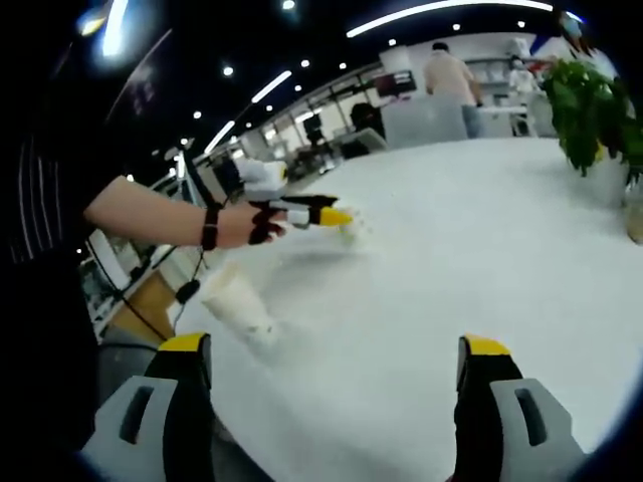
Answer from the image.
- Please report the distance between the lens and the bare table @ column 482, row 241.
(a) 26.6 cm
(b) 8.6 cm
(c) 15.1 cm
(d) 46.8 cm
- a
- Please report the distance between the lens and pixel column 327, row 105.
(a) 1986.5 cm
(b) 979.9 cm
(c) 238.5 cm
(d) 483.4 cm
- d
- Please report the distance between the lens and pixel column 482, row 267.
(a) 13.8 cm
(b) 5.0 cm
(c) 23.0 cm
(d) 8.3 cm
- c
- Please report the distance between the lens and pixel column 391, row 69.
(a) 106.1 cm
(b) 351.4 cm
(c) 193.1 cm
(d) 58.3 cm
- b
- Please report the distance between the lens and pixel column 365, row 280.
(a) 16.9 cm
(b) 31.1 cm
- b
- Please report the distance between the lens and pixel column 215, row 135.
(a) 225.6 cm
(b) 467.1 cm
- b
